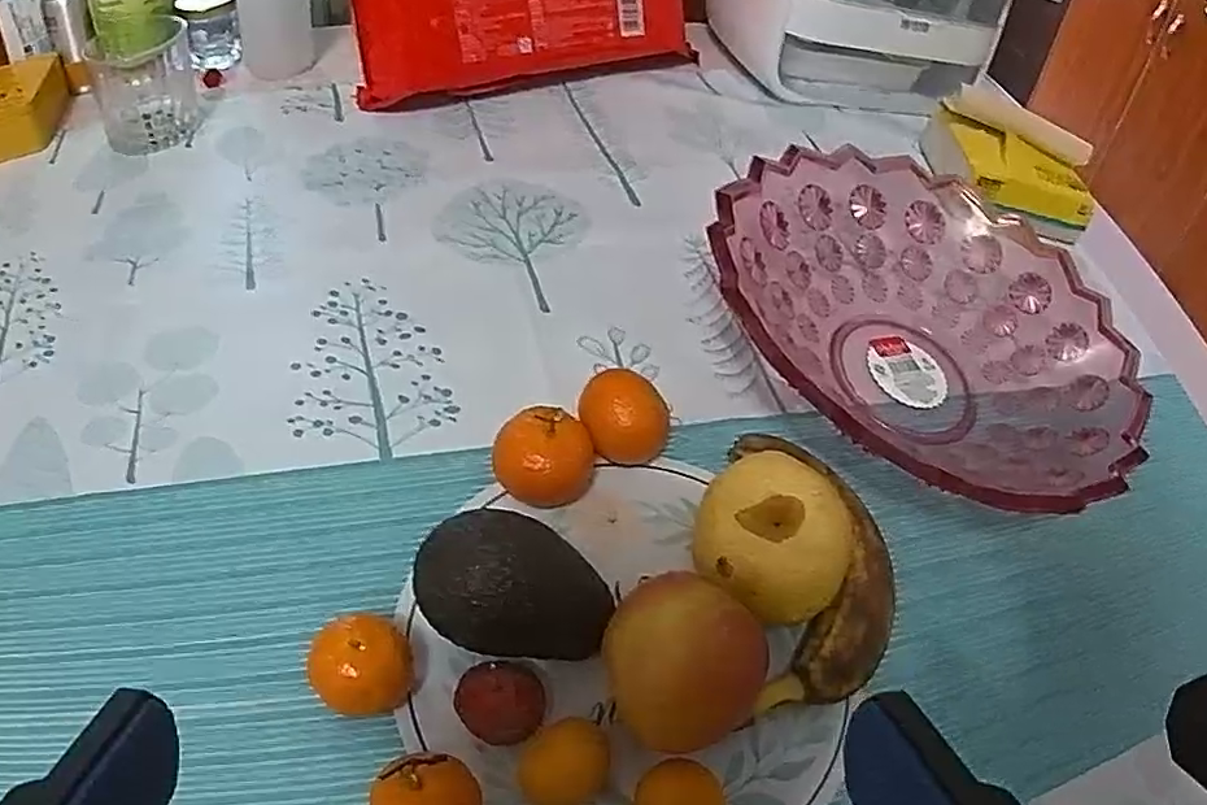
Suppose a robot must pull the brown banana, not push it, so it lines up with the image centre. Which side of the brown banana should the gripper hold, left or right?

Left

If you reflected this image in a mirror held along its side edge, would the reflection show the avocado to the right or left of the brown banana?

Right

